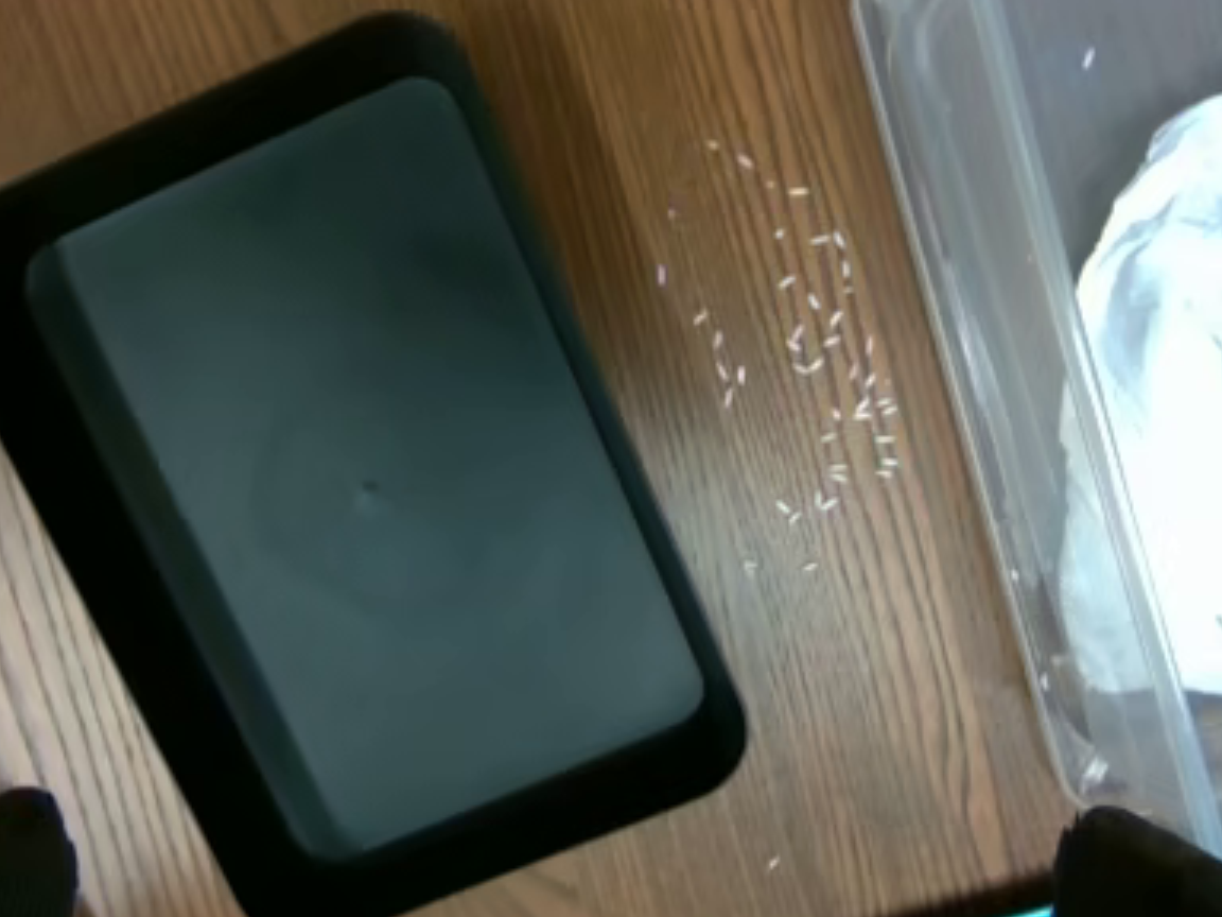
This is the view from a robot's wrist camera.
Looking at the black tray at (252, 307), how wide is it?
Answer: 8 inches.
